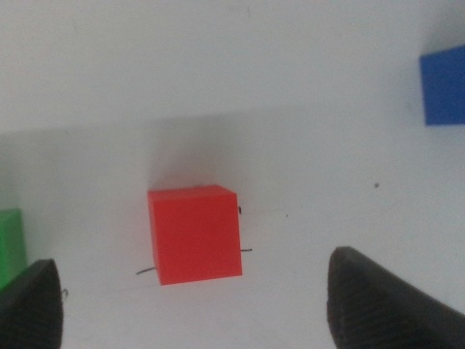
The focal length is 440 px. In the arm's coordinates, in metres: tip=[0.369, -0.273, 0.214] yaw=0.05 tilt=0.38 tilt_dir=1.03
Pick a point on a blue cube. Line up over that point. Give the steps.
Blue cube: at (457, 81)
Spot straight below the gripper: (135, 209)
Offset right in the picture: about 0.217 m
Offset up in the picture: about 0.078 m
Picture right, in the arm's axes = (cos(yaw), sin(yaw)) = (cos(0.05), sin(0.05)) = (0.999, 0.050)
Picture up, in the arm's axes = (-sin(yaw), cos(yaw)) = (-0.050, 0.999)
Move = offset right * picture right + offset up * picture up = 0.217 * (0.999, 0.050) + 0.078 * (-0.050, 0.999) = (0.213, 0.089) m
Target = tip + move = (0.369, -0.273) + (0.213, 0.089) = (0.582, -0.184) m
Distance to move = sqrt(0.213^2 + 0.089^2) = 0.231 m
Already lined up (within 0.02 m)? 0.231 >= 0.02, so no
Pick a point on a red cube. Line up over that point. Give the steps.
Red cube: at (195, 233)
Spot straight below the gripper: (135, 209)
Offset right in the picture: about 0.026 m
Offset up in the picture: about -0.006 m
Picture right, in the arm's axes = (cos(yaw), sin(yaw)) = (cos(0.05), sin(0.05)) = (0.999, 0.050)
Picture up, in the arm's axes = (-sin(yaw), cos(yaw)) = (-0.050, 0.999)
Move = offset right * picture right + offset up * picture up = 0.026 * (0.999, 0.050) + (-0.006) * (-0.050, 0.999) = (0.026, -0.005) m
Target = tip + move = (0.369, -0.273) + (0.026, -0.005) = (0.395, -0.278) m
Distance to move = sqrt(0.026^2 + (-0.005)^2) = 0.026 m
Already lined up (within 0.02 m)? 0.026 >= 0.02, so no
